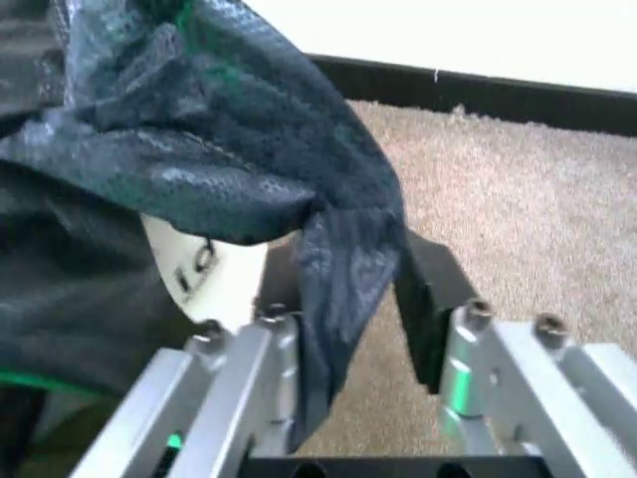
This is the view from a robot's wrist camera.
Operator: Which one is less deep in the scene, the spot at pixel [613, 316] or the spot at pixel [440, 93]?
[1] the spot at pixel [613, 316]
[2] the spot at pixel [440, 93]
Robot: 1
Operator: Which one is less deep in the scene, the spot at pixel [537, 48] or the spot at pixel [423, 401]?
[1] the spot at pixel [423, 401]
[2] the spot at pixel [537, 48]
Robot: 1
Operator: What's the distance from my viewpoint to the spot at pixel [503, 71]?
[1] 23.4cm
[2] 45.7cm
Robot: 2
